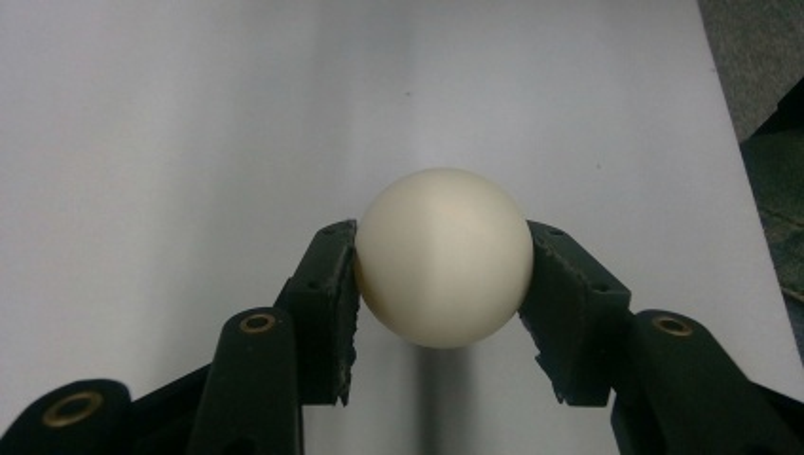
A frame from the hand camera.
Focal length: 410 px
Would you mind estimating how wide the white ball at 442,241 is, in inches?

1.4 in

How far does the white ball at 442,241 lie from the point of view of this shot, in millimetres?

80 mm

